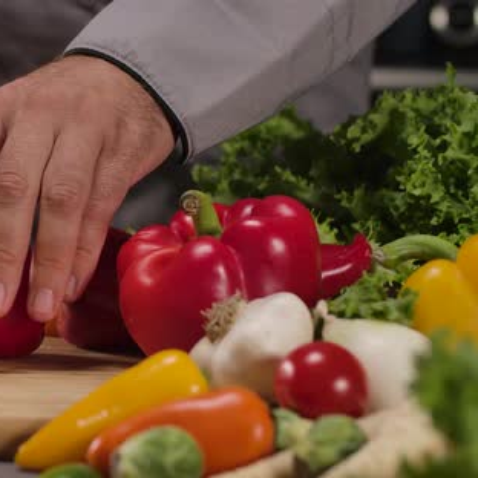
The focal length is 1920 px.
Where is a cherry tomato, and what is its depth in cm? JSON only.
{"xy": [320, 382], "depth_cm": 75.3}
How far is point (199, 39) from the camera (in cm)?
102.9
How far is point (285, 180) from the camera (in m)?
1.10
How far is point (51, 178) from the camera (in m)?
0.92
